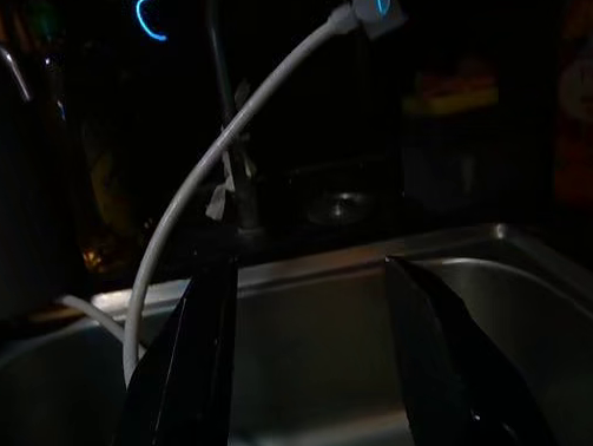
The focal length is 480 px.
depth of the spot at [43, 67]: 40.9 cm
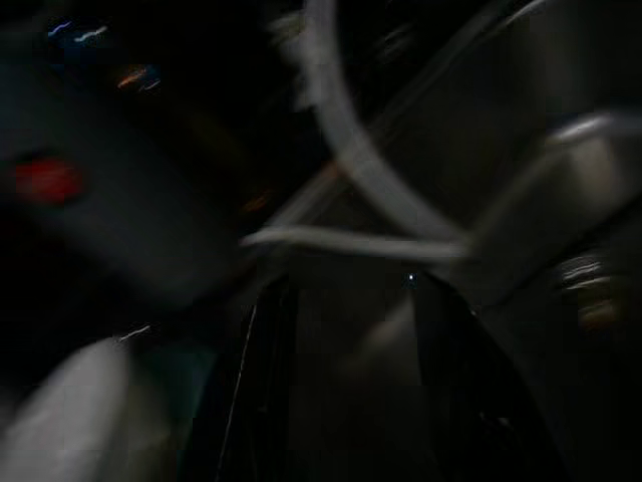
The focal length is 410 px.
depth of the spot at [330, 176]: 39.6 cm
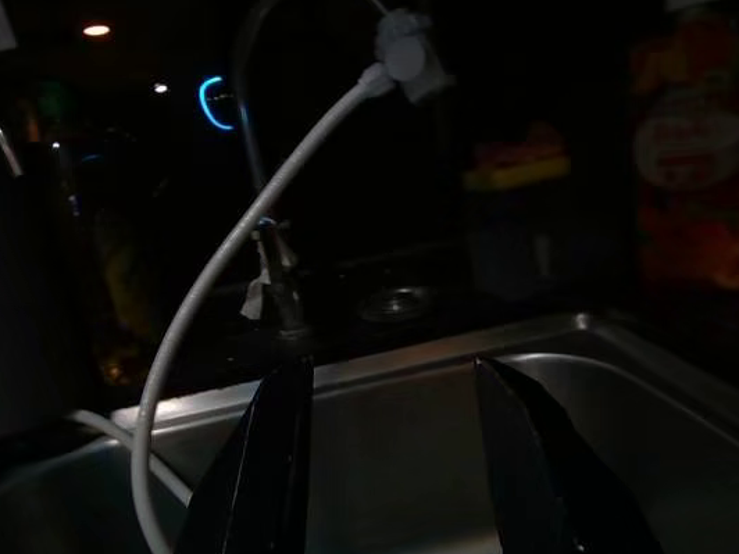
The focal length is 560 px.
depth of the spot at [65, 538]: 41.1 cm
